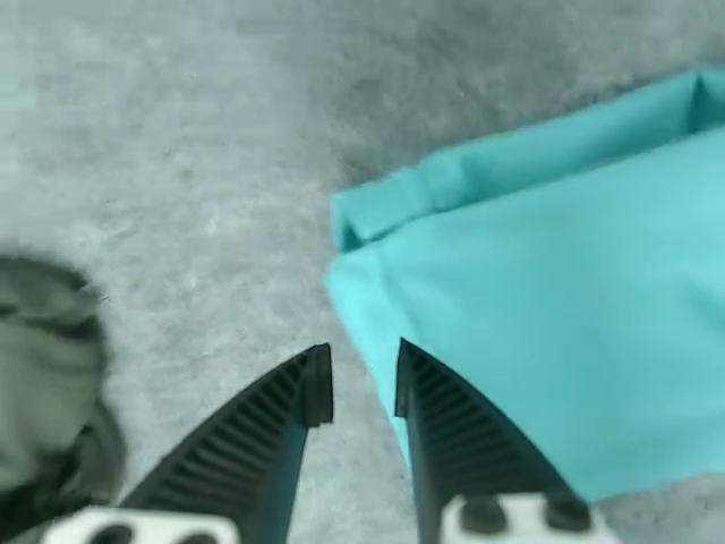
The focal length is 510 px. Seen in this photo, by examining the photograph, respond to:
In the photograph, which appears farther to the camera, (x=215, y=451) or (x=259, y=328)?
(x=259, y=328)

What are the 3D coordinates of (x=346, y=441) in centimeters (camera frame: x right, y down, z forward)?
(-0.3, 6.6, 19.6)

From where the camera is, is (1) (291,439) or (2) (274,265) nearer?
(1) (291,439)

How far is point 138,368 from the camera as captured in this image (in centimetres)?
19.6

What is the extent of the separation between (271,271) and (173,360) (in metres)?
0.05

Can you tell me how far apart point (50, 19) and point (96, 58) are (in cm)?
1.7

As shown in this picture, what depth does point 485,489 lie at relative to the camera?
0.274 ft

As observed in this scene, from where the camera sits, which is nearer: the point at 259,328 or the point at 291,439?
the point at 291,439

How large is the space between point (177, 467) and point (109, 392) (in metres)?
0.13

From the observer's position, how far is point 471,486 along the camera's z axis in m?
0.08

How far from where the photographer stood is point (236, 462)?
0.09m

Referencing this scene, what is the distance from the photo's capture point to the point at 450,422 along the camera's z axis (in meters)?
0.10

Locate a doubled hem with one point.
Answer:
(499, 170)

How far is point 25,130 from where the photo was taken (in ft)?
0.57

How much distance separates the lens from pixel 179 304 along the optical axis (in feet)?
0.61

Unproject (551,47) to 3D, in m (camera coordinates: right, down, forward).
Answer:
(0.058, -0.065, 0.151)

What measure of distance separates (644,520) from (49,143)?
29.6 cm

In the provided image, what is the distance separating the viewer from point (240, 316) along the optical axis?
0.612 feet
